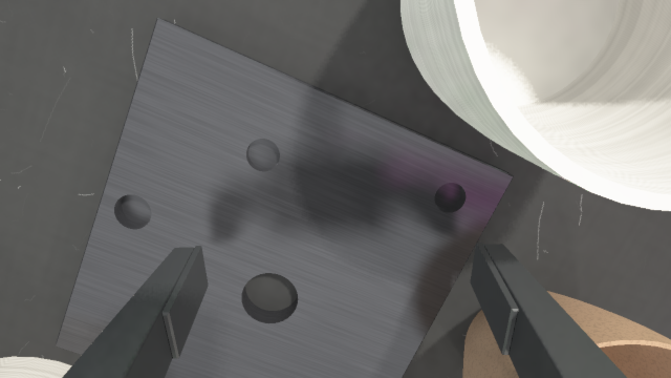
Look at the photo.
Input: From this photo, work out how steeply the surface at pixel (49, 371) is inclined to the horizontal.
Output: 90 degrees
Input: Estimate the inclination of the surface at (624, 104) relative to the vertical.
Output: 7 degrees
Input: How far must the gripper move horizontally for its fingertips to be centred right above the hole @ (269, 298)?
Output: 3 centimeters
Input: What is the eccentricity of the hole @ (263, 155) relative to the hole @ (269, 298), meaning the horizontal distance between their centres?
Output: 5 centimeters
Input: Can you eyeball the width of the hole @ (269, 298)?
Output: 2 centimeters
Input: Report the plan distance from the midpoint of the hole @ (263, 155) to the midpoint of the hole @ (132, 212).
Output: 5 centimeters
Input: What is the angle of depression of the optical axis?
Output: 74 degrees
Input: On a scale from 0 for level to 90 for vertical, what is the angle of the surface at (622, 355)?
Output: 73 degrees
